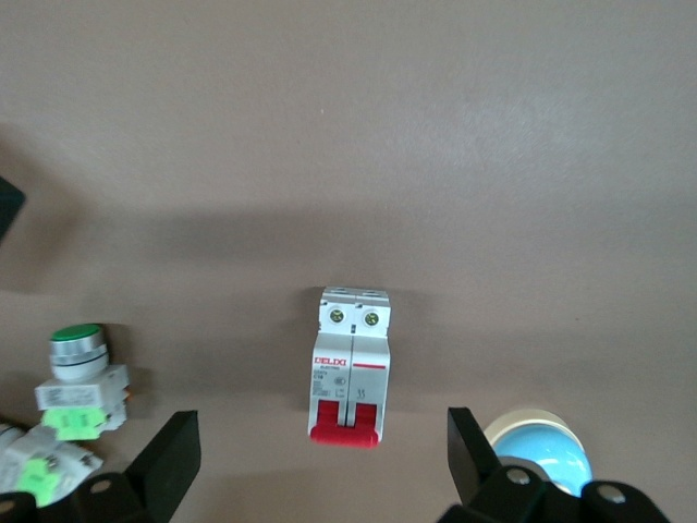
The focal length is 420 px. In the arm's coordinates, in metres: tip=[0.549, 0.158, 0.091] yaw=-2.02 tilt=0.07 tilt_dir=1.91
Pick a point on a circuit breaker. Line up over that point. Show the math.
Circuit breaker: at (351, 365)
Spot straight below the gripper: (330, 378)
Offset right in the picture: about 0.009 m
Offset up in the picture: about 0.006 m
Picture right, in the arm's axes = (cos(yaw), sin(yaw)) = (cos(-2.02), sin(-2.02)) = (-0.434, -0.901)
Picture up, in the arm's axes = (-sin(yaw), cos(yaw)) = (0.901, -0.434)
Move = offset right * picture right + offset up * picture up = 0.009 * (-0.434, -0.901) + 0.006 * (0.901, -0.434) = (0.002, -0.011) m
Target = tip + move = (0.549, 0.158) + (0.002, -0.011) = (0.551, 0.147) m
Length of the move = sqrt(0.002^2 + (-0.011)^2) = 0.011 m
Lined up to begin with (within 0.02 m)? 0.011 < 0.02, so yes
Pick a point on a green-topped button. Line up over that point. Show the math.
Green-topped button: at (76, 372)
Spot straight below the gripper: (330, 378)
Offset right in the picture: about -0.150 m
Offset up in the picture: about -0.015 m
Picture right, in the arm's axes = (cos(yaw), sin(yaw)) = (cos(-2.02), sin(-2.02)) = (-0.434, -0.901)
Picture up, in the arm's axes = (-sin(yaw), cos(yaw)) = (0.901, -0.434)
Move = offset right * picture right + offset up * picture up = -0.150 * (-0.434, -0.901) + (-0.015) * (0.901, -0.434) = (0.052, 0.142) m
Target = tip + move = (0.549, 0.158) + (0.052, 0.142) = (0.601, 0.300) m
Length of the move = sqrt(0.052^2 + 0.142^2) = 0.151 m
Lined up to begin with (within 0.02 m)? 0.151 >= 0.02, so no
